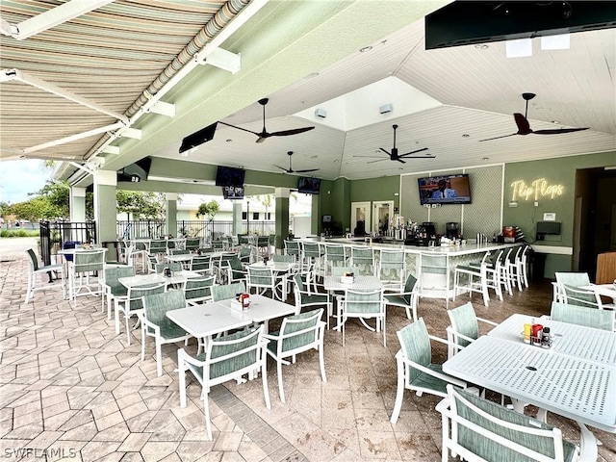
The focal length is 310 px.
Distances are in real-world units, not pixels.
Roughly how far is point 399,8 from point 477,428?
7.16ft

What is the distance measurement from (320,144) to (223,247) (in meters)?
4.14

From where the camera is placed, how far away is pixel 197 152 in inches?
355

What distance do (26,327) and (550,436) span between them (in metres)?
5.85

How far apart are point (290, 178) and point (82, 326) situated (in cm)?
868

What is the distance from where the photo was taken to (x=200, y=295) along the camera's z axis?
163 inches

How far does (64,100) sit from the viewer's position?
342 centimetres

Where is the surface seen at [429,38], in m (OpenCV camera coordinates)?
(1.04, -1.65, 2.69)

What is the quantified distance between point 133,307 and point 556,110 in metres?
7.32

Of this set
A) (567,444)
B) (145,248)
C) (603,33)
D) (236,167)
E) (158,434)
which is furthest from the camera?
(236,167)

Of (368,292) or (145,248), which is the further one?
(145,248)

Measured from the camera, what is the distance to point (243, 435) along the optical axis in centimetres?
226

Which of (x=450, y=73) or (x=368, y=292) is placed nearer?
(x=368, y=292)

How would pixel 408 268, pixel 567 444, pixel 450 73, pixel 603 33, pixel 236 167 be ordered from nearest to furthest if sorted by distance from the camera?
pixel 567 444, pixel 603 33, pixel 450 73, pixel 408 268, pixel 236 167

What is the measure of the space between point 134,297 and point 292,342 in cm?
226

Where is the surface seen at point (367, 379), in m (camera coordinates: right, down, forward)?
(0.58, 1.45, 3.06)

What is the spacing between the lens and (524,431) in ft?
4.28

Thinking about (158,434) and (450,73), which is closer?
(158,434)

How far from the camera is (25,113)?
3.70 meters

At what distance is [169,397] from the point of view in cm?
271

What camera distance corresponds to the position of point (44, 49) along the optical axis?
2301mm

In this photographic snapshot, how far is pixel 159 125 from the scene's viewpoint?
14.1 ft

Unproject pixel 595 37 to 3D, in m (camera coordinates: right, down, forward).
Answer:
(2.75, -1.86, 3.01)
